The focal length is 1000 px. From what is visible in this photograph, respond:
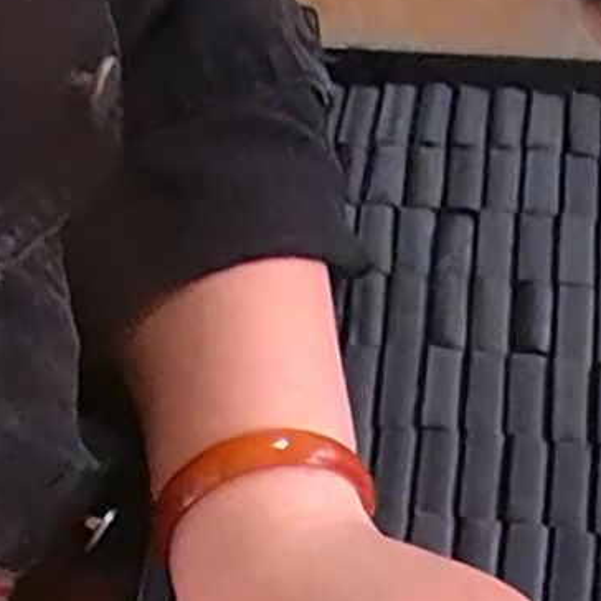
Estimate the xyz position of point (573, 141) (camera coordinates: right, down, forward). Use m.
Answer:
(0.110, -0.063, 0.413)

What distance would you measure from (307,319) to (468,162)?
5.56 inches

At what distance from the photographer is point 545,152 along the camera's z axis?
16.14 inches

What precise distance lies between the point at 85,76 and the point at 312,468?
4.34 inches

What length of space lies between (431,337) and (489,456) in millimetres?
50

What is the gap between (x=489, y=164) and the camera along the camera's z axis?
0.410m

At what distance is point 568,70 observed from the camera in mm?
433

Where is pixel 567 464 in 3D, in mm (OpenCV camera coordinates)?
(91, 56, 338)

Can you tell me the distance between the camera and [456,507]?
0.332 meters

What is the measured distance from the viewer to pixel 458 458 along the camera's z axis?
0.340 meters

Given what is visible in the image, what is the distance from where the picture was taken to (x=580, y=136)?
0.414 metres

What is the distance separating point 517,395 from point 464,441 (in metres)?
0.026

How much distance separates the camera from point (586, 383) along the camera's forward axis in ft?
1.160

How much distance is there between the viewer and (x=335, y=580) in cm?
22.7

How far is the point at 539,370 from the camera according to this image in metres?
0.357

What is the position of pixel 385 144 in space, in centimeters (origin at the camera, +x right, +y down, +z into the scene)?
(3.4, -6.2, 41.3)
